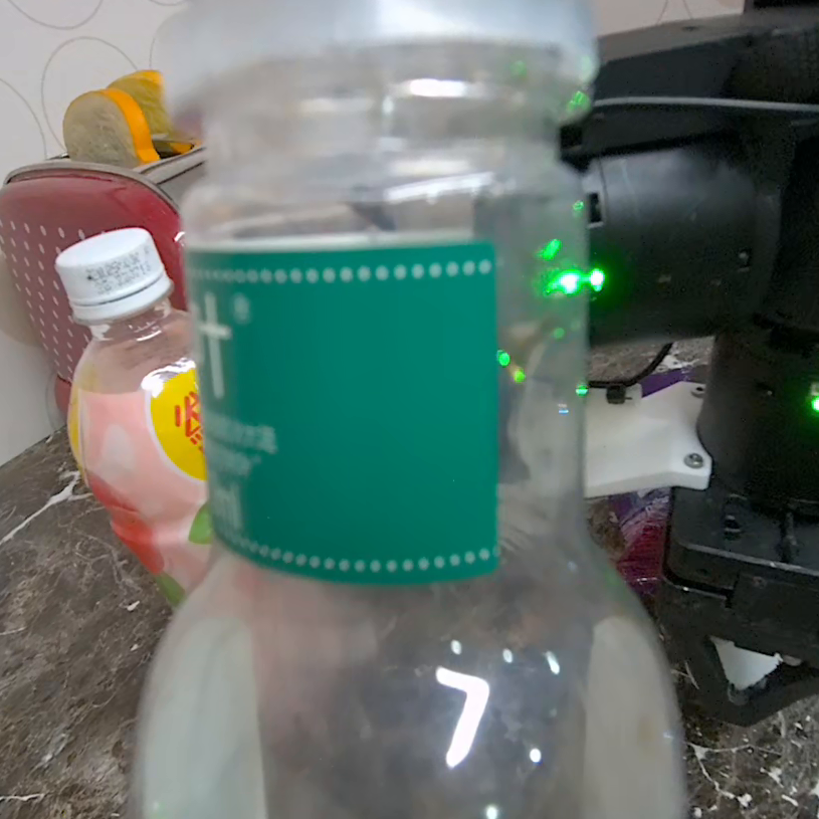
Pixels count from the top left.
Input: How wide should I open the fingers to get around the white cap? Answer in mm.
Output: about 29 mm
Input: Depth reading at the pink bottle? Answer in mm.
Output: about 214 mm
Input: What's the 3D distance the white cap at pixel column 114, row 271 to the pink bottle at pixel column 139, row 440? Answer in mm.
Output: about 49 mm
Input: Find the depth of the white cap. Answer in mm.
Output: about 206 mm
